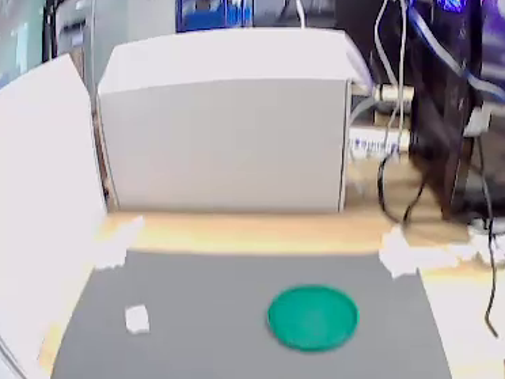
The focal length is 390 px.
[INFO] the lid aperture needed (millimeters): 88
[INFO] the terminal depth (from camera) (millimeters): 342
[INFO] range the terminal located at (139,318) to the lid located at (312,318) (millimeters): 178
